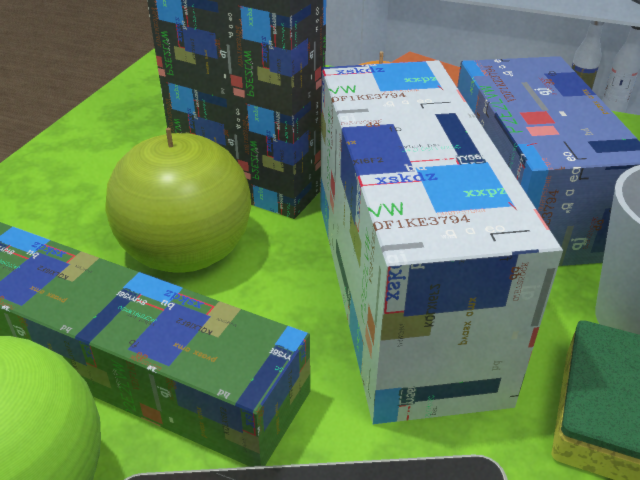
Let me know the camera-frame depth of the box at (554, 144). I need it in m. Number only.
0.356

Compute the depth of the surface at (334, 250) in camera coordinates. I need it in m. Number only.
0.376

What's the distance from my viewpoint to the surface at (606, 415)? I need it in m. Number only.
0.275

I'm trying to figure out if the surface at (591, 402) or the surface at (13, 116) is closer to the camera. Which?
surface at (591, 402)

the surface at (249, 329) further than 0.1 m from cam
Yes

